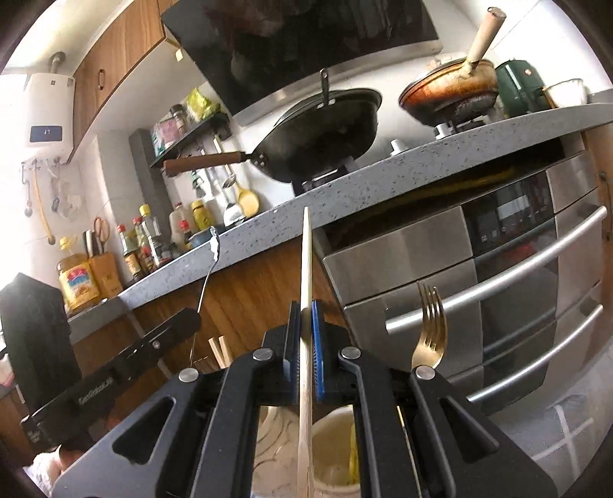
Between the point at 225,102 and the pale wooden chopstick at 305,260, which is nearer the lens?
Pretty sure it's the pale wooden chopstick at 305,260.
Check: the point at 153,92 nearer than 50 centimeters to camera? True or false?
False.
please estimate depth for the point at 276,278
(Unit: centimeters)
It's 33.0 centimeters away.
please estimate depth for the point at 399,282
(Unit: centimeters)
The depth is 29.4 centimeters.
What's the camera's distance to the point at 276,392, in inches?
The camera is 2.5 inches from the point at 276,392.
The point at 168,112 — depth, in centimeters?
The depth is 84.6 centimeters.
